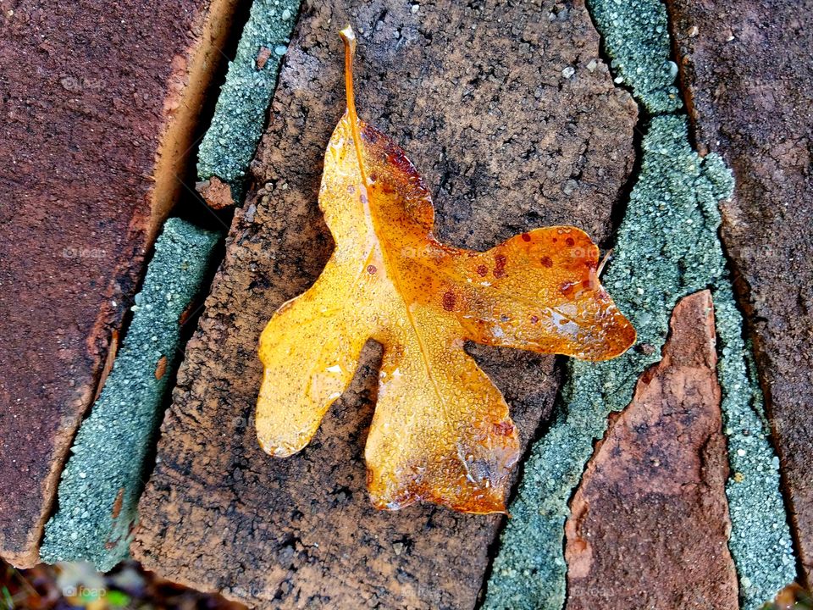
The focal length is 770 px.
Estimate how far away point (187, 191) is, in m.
0.154
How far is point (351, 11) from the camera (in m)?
0.139
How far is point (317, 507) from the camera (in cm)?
14.6
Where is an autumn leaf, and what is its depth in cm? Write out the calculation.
Location: (422, 329)
Opposite edges: (351, 30), (469, 512)
Span in pixels = sqrt((469 - 351)**2 + (512 - 30)**2) = 496 px
Actual span ~ 8.5 cm
Distance = focal length * actual span / span in pixels = 770 * 8.5 / 496 = 13.2 cm
